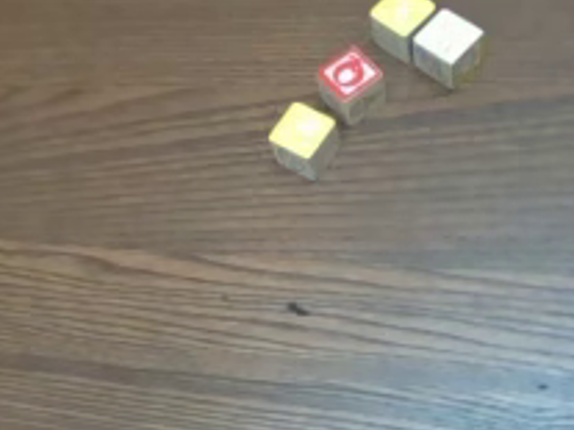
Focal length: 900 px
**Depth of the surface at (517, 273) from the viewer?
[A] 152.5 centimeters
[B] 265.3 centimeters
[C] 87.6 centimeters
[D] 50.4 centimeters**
[D]

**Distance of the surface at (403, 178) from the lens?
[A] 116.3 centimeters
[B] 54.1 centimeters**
[B]

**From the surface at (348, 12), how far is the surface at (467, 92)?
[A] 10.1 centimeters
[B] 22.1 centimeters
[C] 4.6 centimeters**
[A]

